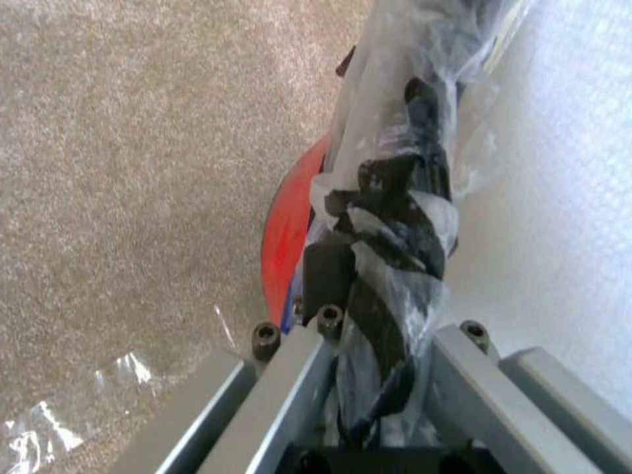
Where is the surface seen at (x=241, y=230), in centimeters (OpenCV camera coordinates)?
(-9.0, -0.6, 39.7)

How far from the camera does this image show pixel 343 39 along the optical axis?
522 mm

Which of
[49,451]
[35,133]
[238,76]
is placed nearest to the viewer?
[49,451]

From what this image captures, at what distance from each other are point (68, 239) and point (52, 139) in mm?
87

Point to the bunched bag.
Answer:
[388,237]

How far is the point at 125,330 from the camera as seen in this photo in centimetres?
33.4

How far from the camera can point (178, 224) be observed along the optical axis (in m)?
0.37

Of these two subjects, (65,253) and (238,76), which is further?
(238,76)

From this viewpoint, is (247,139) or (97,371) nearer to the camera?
(97,371)

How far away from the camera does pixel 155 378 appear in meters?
0.34

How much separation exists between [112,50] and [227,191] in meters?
0.19

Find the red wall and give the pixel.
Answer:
(284, 231)

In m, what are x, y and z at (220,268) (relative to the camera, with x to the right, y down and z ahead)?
(-0.111, 0.028, 0.381)

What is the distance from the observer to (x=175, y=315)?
355 millimetres

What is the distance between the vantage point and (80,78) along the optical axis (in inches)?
14.38

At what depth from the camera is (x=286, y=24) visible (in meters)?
0.49

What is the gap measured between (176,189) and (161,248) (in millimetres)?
55

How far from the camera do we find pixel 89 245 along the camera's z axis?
0.33 m
